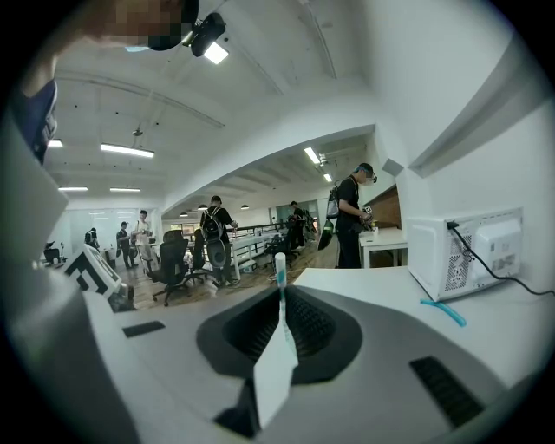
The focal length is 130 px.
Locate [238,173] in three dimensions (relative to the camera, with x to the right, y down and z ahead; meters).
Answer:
(-0.866, -0.974, 2.504)

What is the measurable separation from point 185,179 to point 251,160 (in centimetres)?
275.4

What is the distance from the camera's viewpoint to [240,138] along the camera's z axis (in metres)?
2.241

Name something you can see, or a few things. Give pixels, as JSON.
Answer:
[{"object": "straw", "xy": [280, 270]}]

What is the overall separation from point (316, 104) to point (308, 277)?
7.420ft

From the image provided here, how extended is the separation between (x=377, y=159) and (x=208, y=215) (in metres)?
3.357

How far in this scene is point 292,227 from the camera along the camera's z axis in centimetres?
318.7

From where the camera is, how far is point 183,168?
11.455ft

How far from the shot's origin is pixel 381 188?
7.437 ft

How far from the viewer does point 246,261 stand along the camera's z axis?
3013mm

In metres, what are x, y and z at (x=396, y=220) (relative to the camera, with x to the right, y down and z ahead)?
(2.089, -0.019, 1.906)

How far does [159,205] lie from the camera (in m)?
4.205

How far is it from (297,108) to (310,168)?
3.119 metres

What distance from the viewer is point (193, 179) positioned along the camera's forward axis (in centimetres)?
311.6

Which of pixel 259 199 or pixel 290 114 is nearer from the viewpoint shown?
pixel 290 114

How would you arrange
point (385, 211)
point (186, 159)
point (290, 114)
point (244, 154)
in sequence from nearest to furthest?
point (290, 114) → point (244, 154) → point (385, 211) → point (186, 159)

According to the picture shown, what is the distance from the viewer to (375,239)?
3.919ft

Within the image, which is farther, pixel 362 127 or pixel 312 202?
pixel 312 202
